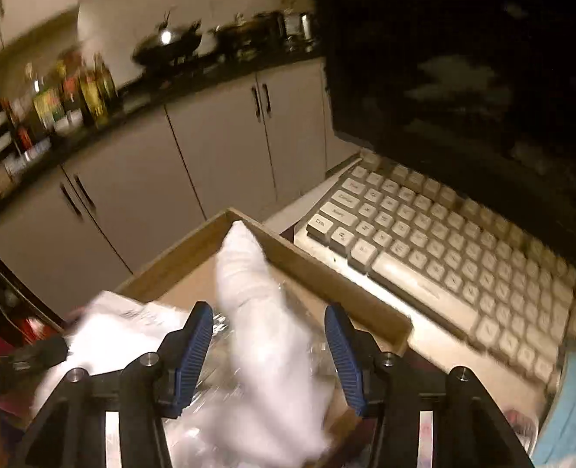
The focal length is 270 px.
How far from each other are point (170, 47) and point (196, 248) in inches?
37.85

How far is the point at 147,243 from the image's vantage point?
924 millimetres

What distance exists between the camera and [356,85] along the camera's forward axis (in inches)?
9.17

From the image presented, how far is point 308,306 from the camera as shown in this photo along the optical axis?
21.8 centimetres

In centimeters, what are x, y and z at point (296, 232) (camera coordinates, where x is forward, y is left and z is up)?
(25.3, -0.8, 0.1)

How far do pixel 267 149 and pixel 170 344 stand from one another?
118.6 cm

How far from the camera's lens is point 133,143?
28.26 inches

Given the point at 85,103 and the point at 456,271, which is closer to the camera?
the point at 456,271

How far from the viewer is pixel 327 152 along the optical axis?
1.524 meters

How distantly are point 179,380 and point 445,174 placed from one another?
0.274m

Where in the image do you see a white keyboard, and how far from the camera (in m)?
[445, 248], 0.206 m

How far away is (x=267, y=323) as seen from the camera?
0.132 metres

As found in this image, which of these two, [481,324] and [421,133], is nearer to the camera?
[481,324]

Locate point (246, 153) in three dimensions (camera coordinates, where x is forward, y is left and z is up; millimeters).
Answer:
(1112, 174, 349)

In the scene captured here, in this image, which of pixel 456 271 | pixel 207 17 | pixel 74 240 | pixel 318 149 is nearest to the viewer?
pixel 456 271

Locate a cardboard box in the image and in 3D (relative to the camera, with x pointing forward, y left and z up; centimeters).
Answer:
(340,291), at (19.7, -4.0, -4.3)

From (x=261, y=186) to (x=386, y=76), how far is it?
108.7 cm

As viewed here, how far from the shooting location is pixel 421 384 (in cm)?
6.5

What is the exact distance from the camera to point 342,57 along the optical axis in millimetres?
217
